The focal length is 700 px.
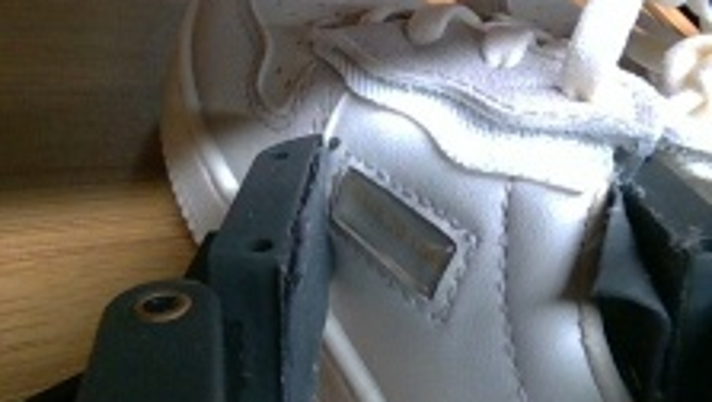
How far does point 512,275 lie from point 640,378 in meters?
0.018

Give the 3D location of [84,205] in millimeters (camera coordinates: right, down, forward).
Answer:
(-52, 1, 137)

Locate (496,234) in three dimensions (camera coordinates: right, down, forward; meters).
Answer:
(0.018, 0.004, 0.087)

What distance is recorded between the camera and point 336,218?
0.099 metres

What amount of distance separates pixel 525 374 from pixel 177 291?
0.041m

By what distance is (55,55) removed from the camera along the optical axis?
0.159m

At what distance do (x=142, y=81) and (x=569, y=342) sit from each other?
121 mm

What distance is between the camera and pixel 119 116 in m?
0.155

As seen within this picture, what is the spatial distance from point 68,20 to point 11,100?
3.1 cm

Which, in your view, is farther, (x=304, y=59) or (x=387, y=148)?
(x=304, y=59)

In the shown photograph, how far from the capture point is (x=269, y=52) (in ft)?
0.427

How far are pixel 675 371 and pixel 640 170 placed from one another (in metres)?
0.028

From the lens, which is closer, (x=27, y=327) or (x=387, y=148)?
(x=387, y=148)

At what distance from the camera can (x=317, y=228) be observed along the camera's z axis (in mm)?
93

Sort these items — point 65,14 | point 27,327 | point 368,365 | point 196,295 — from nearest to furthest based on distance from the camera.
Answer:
1. point 196,295
2. point 368,365
3. point 27,327
4. point 65,14

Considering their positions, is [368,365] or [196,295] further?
[368,365]

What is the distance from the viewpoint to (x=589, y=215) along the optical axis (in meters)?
0.086

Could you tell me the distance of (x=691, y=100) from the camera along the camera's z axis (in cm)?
11.0

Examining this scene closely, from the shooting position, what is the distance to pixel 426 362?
89 mm

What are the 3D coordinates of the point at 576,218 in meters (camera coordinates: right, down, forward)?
(0.028, 0.002, 0.086)

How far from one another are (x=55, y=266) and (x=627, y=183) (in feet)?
0.319

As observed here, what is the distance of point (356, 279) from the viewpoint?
0.097 metres

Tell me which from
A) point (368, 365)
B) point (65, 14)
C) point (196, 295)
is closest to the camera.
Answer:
point (196, 295)
